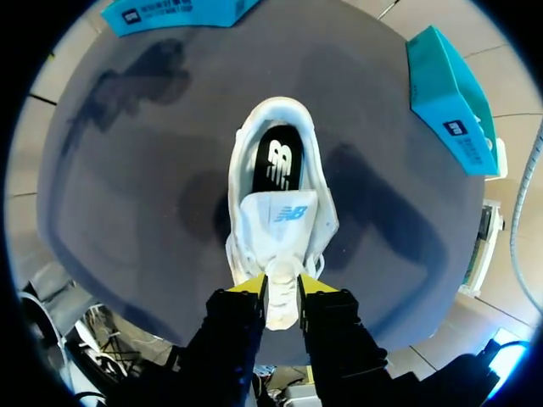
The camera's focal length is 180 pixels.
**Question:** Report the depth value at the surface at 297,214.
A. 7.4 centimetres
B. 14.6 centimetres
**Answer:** B

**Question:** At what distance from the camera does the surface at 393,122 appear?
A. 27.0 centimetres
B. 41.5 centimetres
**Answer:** A

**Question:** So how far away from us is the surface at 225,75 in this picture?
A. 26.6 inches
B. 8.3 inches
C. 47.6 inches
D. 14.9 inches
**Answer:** B

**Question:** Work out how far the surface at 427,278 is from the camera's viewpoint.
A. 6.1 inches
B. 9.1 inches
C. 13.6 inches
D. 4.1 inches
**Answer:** C

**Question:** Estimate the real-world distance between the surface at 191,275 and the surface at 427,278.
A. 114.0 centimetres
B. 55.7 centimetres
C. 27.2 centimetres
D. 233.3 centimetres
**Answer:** B

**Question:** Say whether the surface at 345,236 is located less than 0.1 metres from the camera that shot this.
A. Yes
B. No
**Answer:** B

